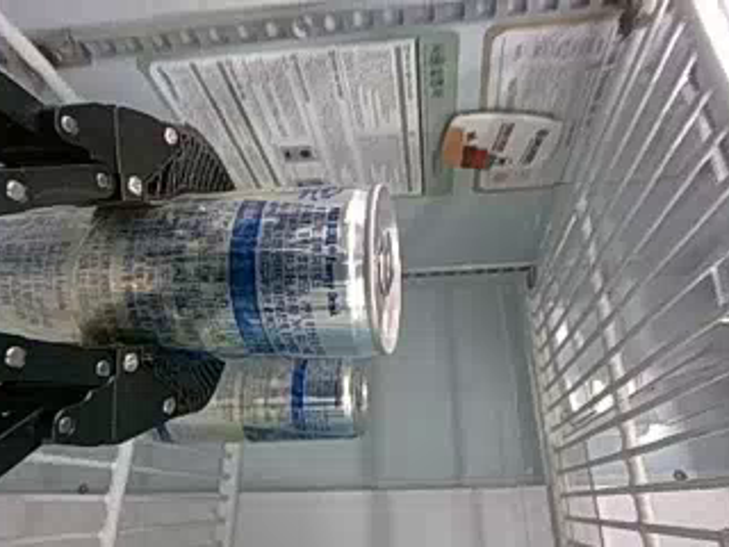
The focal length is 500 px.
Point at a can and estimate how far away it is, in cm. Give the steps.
Pixel: (233, 274)
Opposite edges: (187, 197), (187, 347)
Apparent span = 347 - 197 = 150 px
Actual span ~ 4.6 cm
Distance = focal length * actual span / apparent span = 500 * 4.6 / 150 = 15.3 cm
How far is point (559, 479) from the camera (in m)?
0.392
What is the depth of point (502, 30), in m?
0.238
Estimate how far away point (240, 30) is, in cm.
23.6
